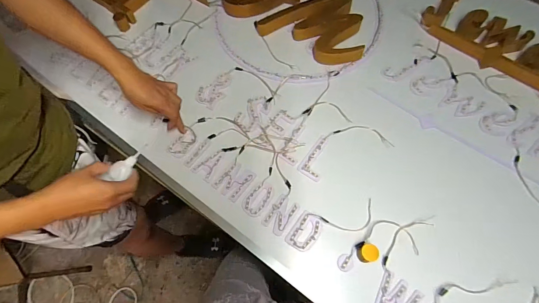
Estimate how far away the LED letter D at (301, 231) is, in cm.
64.9
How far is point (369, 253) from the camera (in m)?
0.601
